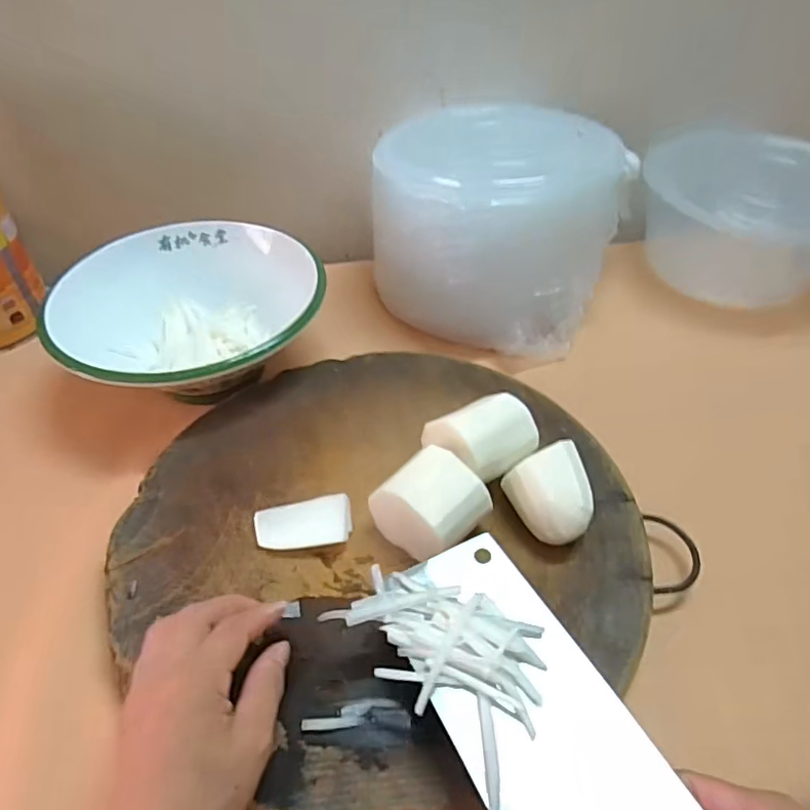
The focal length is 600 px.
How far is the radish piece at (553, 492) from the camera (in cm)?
39.8
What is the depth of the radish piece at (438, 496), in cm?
39.1
